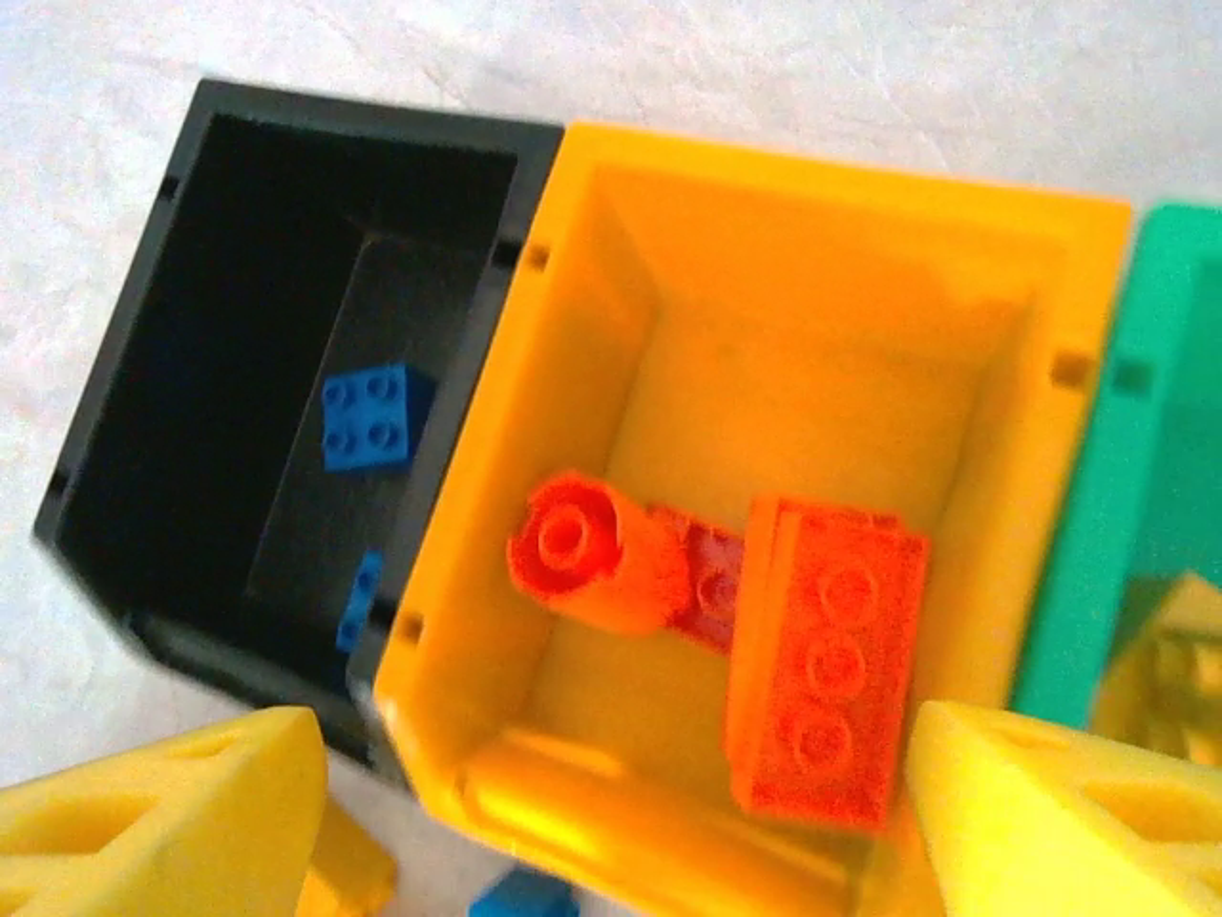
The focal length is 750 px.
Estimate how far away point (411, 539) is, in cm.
17.2
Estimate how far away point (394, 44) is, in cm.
30.0
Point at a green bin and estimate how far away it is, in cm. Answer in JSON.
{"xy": [1127, 440], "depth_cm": 13.3}
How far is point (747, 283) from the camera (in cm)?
21.0
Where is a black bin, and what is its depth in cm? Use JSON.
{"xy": [363, 119], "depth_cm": 19.7}
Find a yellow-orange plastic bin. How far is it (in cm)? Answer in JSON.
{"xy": [841, 182], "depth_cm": 15.7}
